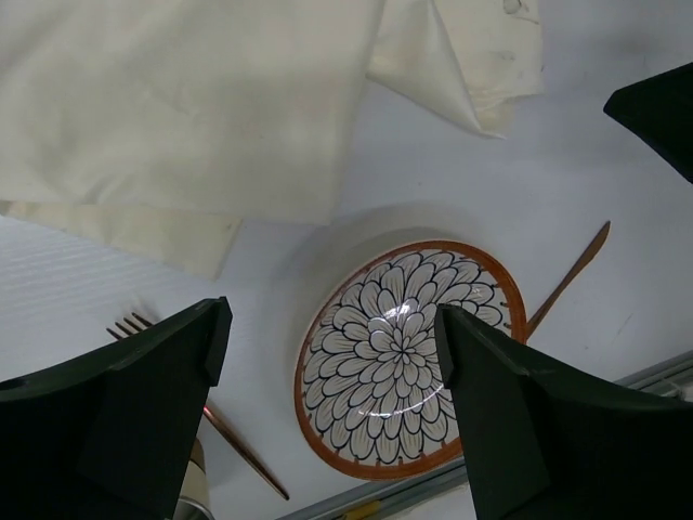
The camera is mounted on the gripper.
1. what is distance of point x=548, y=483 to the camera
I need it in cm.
7.0 cm
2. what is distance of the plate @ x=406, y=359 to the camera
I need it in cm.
35.9 cm
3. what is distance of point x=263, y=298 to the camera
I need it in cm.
30.8 cm
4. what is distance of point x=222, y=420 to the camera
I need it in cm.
32.2 cm
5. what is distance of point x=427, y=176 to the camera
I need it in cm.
32.8 cm
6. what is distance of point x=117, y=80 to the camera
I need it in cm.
23.8 cm
